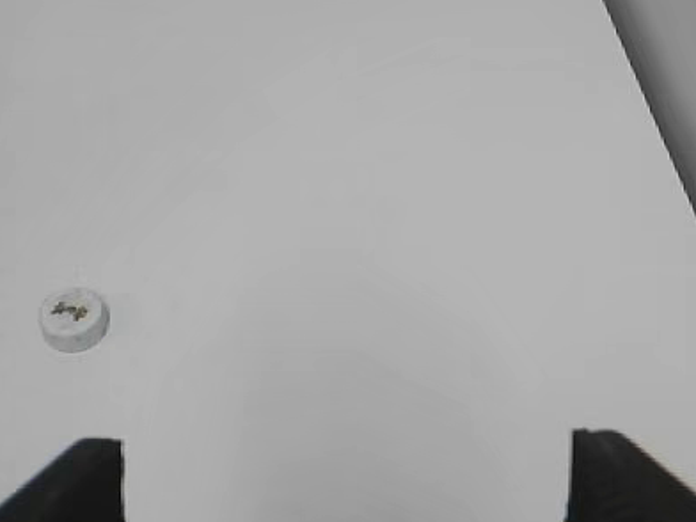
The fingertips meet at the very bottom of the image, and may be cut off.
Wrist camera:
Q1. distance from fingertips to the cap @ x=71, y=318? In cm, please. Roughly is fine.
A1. 30

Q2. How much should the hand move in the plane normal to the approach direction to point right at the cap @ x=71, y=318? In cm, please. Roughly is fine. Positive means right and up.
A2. -12, -9

